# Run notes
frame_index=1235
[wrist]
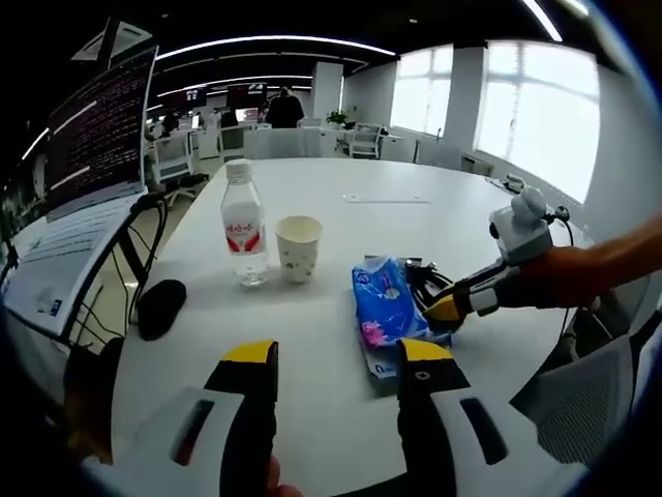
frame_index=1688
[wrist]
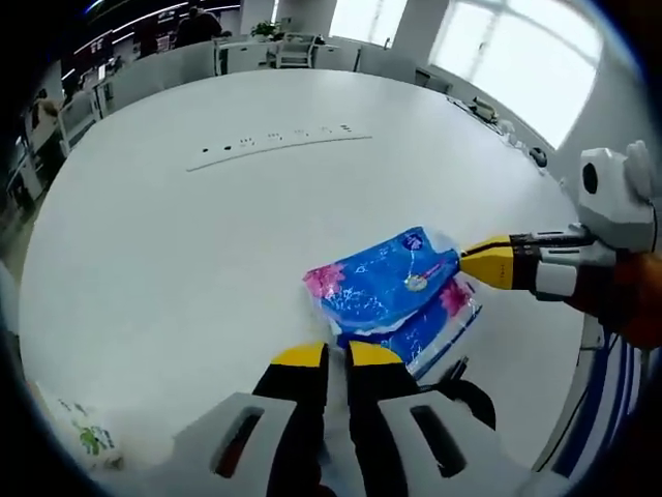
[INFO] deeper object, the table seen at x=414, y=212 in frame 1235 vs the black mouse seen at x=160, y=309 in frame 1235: the table
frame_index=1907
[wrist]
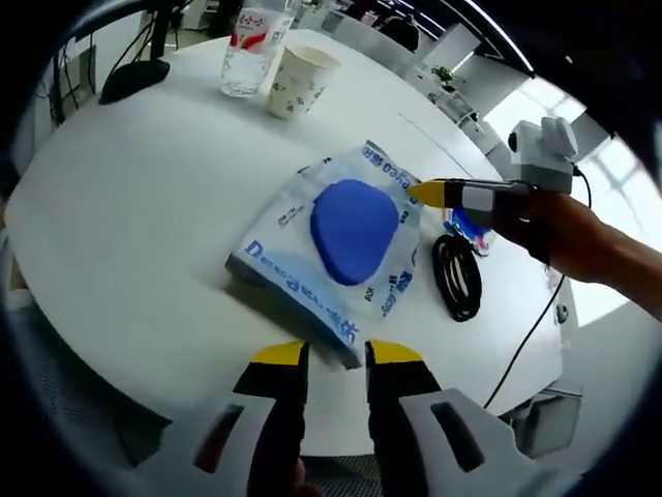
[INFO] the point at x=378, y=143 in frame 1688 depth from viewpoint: 32.6 cm
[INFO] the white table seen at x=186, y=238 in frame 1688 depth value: 16.5 cm
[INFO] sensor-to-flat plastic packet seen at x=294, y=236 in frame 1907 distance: 14.8 cm
